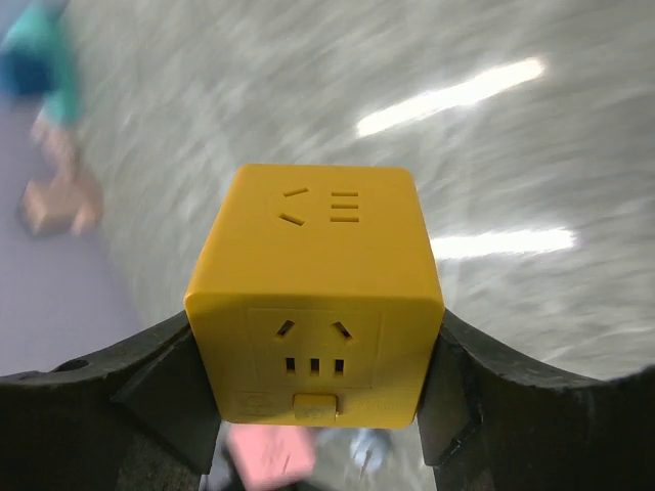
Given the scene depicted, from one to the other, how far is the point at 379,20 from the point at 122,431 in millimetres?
266

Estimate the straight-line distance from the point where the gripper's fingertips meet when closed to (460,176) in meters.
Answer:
0.155

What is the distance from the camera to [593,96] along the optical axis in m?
0.202

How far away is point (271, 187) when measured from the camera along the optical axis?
0.390ft

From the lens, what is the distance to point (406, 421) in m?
0.111

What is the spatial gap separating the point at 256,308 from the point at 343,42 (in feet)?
0.808

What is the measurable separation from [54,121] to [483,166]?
0.619m

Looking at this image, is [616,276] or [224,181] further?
[224,181]

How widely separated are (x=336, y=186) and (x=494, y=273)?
0.622 feet

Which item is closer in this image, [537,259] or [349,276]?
[349,276]

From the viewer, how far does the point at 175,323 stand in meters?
0.103

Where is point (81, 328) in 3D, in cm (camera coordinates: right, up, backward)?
(-48.3, -16.2, -75.7)

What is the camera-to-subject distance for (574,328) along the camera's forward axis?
0.826 feet

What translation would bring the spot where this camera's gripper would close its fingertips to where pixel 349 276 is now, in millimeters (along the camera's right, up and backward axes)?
(8, 11, 60)

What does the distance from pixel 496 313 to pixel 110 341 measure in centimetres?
76.8

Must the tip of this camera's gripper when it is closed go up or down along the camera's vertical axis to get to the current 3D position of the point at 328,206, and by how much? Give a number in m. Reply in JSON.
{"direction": "up", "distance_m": 0.029}

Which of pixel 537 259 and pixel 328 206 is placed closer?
pixel 328 206

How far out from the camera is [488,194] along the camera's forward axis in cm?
25.5

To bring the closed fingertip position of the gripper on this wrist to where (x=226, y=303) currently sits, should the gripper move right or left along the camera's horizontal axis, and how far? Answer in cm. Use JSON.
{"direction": "left", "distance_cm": 1.9}

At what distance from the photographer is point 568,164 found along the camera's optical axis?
0.220m

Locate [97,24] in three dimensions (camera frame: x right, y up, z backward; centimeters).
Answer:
(-28.3, 26.2, -47.4)

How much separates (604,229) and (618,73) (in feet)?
0.265

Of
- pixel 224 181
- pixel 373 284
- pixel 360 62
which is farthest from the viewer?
pixel 224 181

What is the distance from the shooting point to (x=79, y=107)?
59.2 centimetres

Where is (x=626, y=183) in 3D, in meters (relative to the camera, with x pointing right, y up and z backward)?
(0.151, 0.031, -0.206)

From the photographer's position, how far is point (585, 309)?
0.243m

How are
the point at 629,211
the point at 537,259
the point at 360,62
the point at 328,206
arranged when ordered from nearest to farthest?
the point at 328,206
the point at 629,211
the point at 537,259
the point at 360,62
